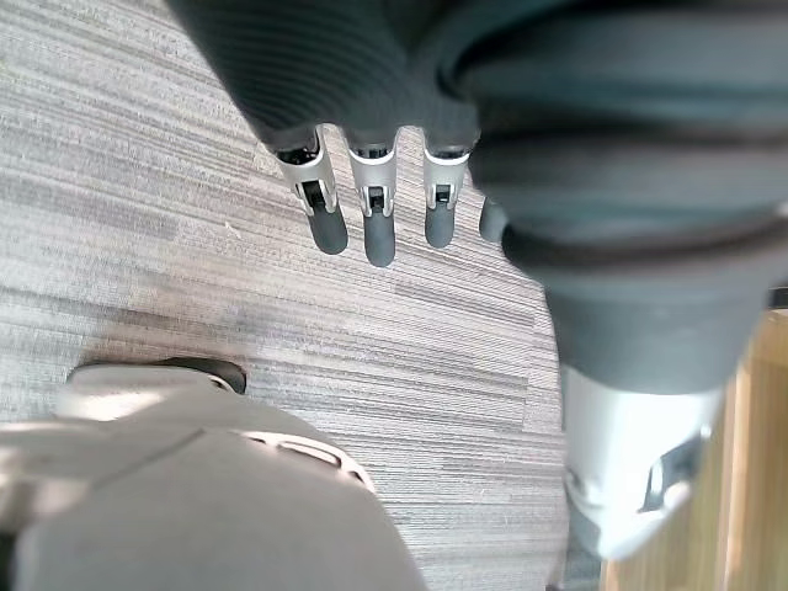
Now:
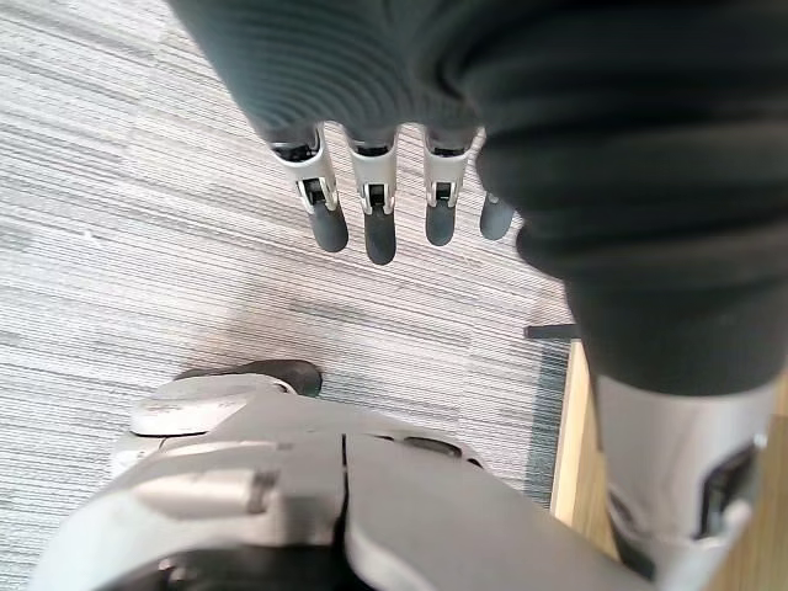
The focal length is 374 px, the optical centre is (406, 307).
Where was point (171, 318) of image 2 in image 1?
[302, 302]
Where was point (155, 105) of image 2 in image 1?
hidden
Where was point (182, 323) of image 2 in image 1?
[311, 307]
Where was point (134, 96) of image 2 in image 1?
hidden
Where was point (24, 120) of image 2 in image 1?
[159, 112]
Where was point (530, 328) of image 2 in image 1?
hidden
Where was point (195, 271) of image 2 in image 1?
[319, 260]
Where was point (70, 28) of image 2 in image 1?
hidden
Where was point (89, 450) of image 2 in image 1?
hidden
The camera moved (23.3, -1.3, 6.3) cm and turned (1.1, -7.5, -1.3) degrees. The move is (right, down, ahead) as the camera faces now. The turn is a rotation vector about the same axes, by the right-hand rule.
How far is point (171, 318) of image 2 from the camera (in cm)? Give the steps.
In image 1: (302, 302)
Lens distortion: small
Without the rotation = (302, 302) rotated by (-1.1, 7.5, 1.3) degrees = (353, 307)
Parallax in x = 353 − 171 = 182 px
Pixels from centre = 353 − 406 = -53 px
Depth = (focal length × move right − pixels from centre × move ahead) ÷ parallax = (374 × 23.3 − (-53) × 6.3) ÷ 182 = (8714.2 − (-333.9)) ÷ 182 = 9048.1 ÷ 182 = 49.7 cm
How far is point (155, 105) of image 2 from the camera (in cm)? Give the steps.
In image 1: hidden, so can't triangulate
Depth ≈ 50.9 cm
